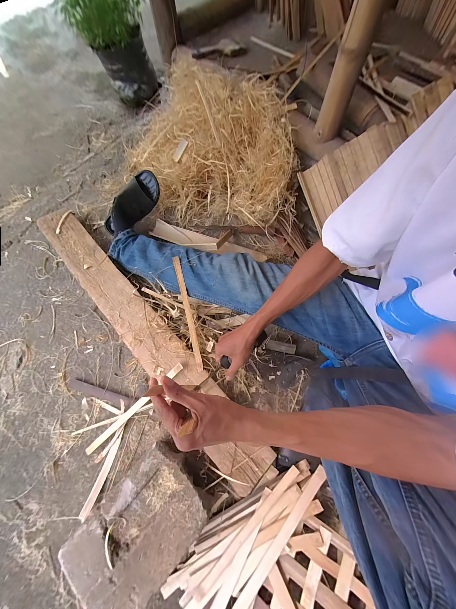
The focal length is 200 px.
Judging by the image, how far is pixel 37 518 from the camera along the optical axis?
0.524m

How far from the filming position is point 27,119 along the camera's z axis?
108.3 cm

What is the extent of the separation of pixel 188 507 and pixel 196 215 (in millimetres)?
856

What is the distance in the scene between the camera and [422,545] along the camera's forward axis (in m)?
0.215

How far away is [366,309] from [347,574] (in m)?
0.608

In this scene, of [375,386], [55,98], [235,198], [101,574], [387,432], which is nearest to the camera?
[387,432]

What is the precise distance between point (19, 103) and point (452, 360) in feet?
6.776

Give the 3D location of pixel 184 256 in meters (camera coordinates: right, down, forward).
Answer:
(-0.130, -0.145, 0.611)

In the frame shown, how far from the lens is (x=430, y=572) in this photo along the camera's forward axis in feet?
0.658

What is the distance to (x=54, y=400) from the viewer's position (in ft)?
2.011

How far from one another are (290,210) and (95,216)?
75.0 cm

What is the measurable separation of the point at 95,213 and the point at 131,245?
301 millimetres

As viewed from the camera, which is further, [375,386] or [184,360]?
[184,360]

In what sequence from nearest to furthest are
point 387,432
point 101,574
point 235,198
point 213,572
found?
point 387,432 → point 101,574 → point 213,572 → point 235,198

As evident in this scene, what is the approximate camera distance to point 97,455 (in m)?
0.563

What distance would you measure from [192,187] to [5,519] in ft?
3.612

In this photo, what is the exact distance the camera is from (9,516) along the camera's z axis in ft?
1.723

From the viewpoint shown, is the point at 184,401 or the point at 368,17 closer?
the point at 184,401

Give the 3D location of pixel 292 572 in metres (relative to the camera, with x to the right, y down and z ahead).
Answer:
(0.143, 0.594, 0.449)

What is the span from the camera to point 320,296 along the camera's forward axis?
448mm

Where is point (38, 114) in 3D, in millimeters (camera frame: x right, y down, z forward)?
(-1053, -1056, 1128)

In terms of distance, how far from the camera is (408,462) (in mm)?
228

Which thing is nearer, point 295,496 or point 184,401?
point 184,401
